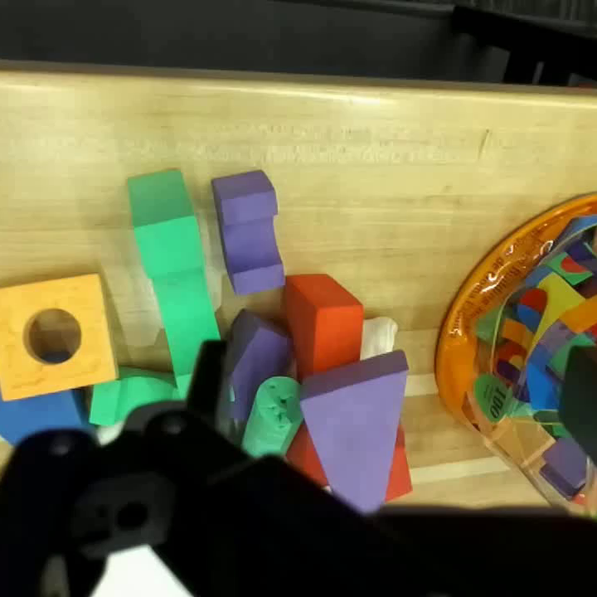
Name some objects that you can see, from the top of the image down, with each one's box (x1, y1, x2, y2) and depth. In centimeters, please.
green wooden block: [128, 170, 205, 279]; 34.4 cm
purple curved block: [212, 171, 284, 295]; 38.5 cm
green wooden block: [153, 269, 221, 396]; 42.2 cm
red wooden block: [283, 274, 363, 380]; 42.1 cm
purple wedge block: [301, 350, 408, 512]; 39.7 cm
green wooden block: [90, 366, 182, 425]; 45.0 cm
green wooden block: [242, 376, 303, 458]; 42.1 cm
red wooden block: [386, 425, 412, 502]; 58.6 cm

